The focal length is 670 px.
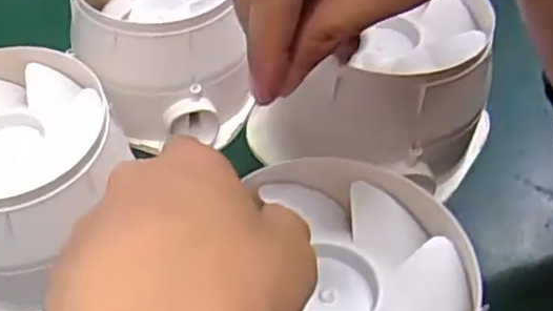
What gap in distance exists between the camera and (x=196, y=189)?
0.650 feet

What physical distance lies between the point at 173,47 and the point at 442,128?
16.0cm

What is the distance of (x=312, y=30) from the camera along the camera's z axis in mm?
236

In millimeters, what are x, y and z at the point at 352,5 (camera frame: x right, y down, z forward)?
(25, -51, 232)

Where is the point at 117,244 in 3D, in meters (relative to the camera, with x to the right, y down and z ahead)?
(-0.042, 0.023, 0.172)

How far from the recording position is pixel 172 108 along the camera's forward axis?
1.403 feet

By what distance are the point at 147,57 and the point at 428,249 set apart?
0.197m

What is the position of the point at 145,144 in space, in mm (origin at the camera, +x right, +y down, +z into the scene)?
(-89, -8, 448)

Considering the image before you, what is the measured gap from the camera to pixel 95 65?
0.415m

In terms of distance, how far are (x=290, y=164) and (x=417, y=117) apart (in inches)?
3.86

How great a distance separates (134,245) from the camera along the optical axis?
0.171m

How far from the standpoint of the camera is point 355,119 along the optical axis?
1.258ft

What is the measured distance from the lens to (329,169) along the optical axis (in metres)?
0.328

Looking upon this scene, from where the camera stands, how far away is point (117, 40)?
39.9 centimetres

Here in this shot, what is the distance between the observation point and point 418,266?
0.303 meters
